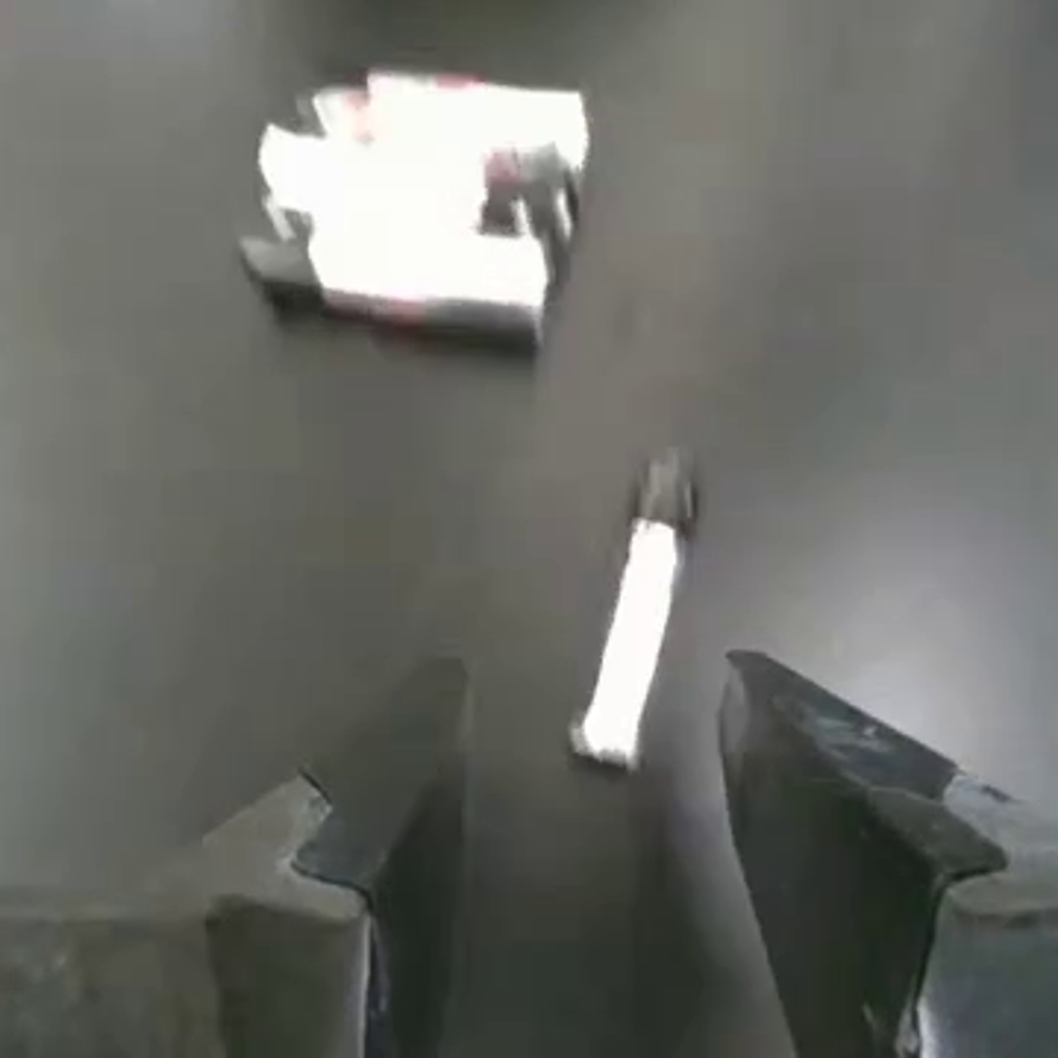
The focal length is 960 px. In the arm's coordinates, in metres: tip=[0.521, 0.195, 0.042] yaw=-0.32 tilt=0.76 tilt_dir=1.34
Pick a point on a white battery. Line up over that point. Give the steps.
White battery: at (630, 648)
Where the gripper would land: (583, 745)
Offset right in the picture: about 0.007 m
Offset up in the picture: about 0.014 m
Picture right, in the arm's axes = (cos(yaw), sin(yaw)) = (cos(-0.32), sin(-0.32)) = (0.949, -0.315)
Picture up, in the arm's axes = (-sin(yaw), cos(yaw)) = (0.315, 0.949)
Move = offset right * picture right + offset up * picture up = 0.007 * (0.949, -0.315) + 0.014 * (0.315, 0.949) = (0.011, 0.011) m
Target = tip + move = (0.521, 0.195) + (0.011, 0.011) = (0.532, 0.206) m
Distance to move = sqrt(0.011^2 + 0.011^2) = 0.016 m
Already lined up (within 0.02 m)? 0.016 < 0.02, so yes
